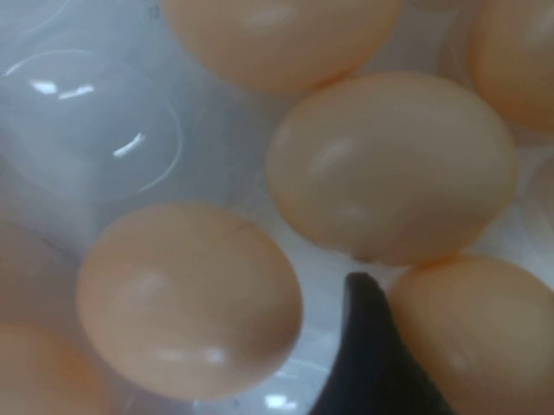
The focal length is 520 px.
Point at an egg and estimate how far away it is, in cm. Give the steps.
Position in the image: (391, 169)
Endpoints: (269, 186), (514, 151)
Size in pixels = √((514 - 269)² + (186 - 151)²) = 247 px
Physical size ≈ 5.8 cm
Depth = focal length × physical size / size in pixels = 520 × 5.8 / 247 = 12.2 cm
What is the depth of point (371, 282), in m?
0.109
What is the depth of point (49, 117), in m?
0.148
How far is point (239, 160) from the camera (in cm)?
14.8
